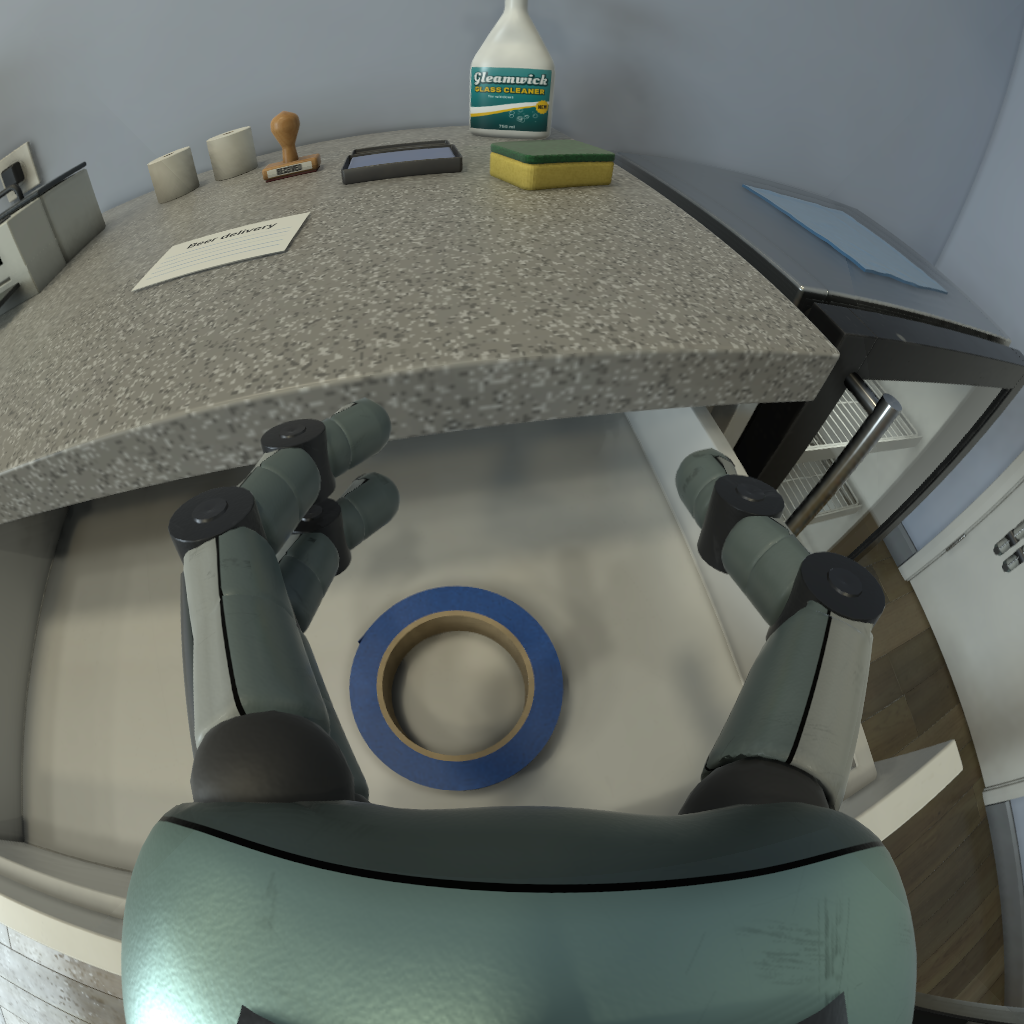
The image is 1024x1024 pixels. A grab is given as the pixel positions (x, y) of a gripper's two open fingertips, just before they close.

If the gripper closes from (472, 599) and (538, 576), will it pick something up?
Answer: No

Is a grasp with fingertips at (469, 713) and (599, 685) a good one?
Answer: Yes

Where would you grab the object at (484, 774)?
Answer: [[498, 679], [570, 656]]

